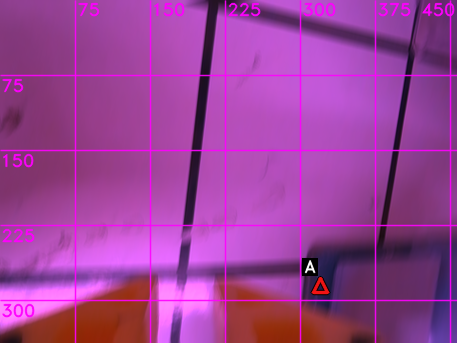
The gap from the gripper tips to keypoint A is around 9 centimeters.
